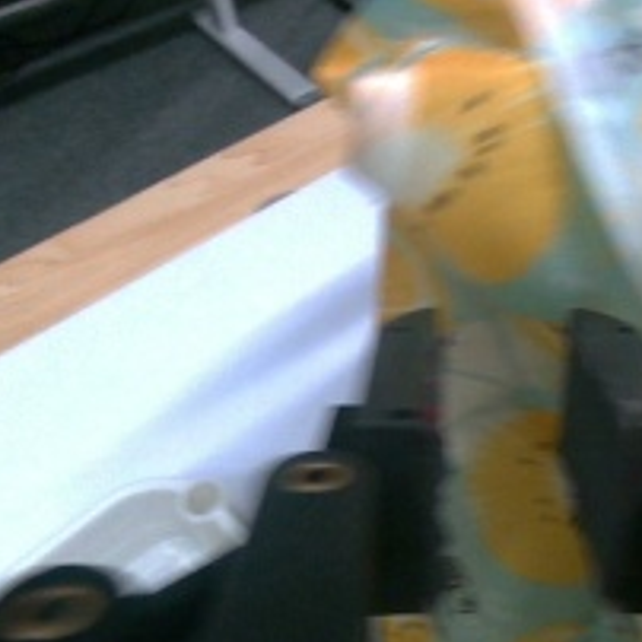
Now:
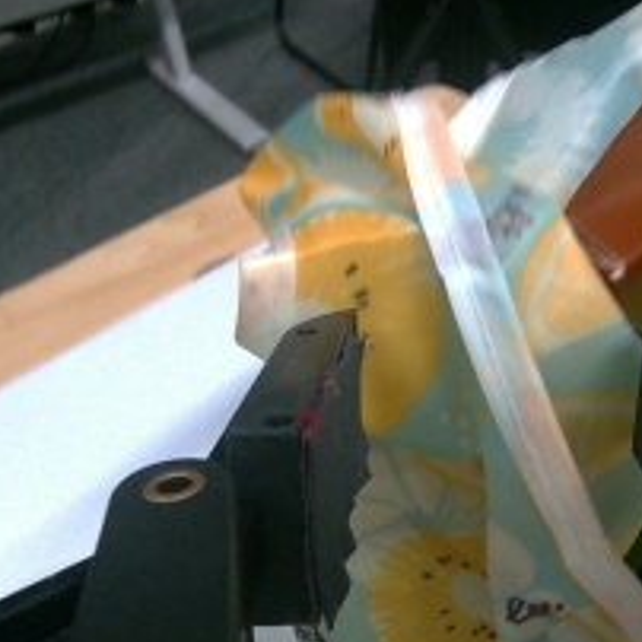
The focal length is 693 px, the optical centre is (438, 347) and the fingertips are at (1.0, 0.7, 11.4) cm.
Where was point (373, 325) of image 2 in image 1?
[490, 172]
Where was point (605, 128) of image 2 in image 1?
out of view
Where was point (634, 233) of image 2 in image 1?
out of view
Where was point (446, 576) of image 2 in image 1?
[547, 464]
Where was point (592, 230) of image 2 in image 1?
out of view
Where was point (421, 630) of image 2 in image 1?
[520, 519]
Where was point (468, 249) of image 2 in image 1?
[595, 81]
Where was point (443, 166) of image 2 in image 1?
[559, 0]
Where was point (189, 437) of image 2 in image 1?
[271, 347]
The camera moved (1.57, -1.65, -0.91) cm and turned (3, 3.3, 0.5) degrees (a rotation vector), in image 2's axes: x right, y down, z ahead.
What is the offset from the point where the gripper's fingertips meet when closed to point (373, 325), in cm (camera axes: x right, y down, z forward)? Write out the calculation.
Same point in image 1: (490, 172)
Lens distortion: small
Corrected for the turn = (490, 172) rotated by (-3, -3.3, -0.5) degrees = (448, 210)
Disparity in y = 210 − 325 = -115 px
Pixels from centre = 210 − 347 = -137 px
Depth = (focal length × move down − pixels from centre × move ahead) ÷ disparity = (693 × (-1.65) − (-137) × (-0.91)) ÷ (-115) = (-1143.45 − 124.67) ÷ (-115) = -1268.12 ÷ (-115) = 11.0 cm
Right of the camera = (x − centre x) × depth ÷ focal length = (373 − 438) × 11.0 ÷ 693 = -1.0 cm
Down from the camera = (y − centre y) × depth ÷ focal length = (325 − 347) × 11.0 ÷ 693 = -0.3 cm
From the fingertips = (right, down, depth) − fingertips = (-1.0, -0.3, 11.0) − (1.0, 0.7, 11.4) = (-2.0, -1.0, -0.4) cm
Would closing now pinch that exact spot? maybe
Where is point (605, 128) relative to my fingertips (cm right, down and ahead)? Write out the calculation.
Same point in image 1: out of view, so can't triangulate
Depth by eye ≈ 12.2 cm
Right of the camera = (x − centre x) × depth ÷ focal length = (605 − 438) × 12.2 ÷ 693 = 2.9 cm
Down from the camera = (y − centre y) × depth ÷ focal length = (128 − 347) × 12.2 ÷ 693 = -3.9 cm
From the fingertips = (right, down, depth) − fingertips = (2.9, -3.9, 12.2) − (1.0, 0.7, 11.4) = (1.9, -4.6, 0.8) cm
Would closing now pinch that exact spot? no
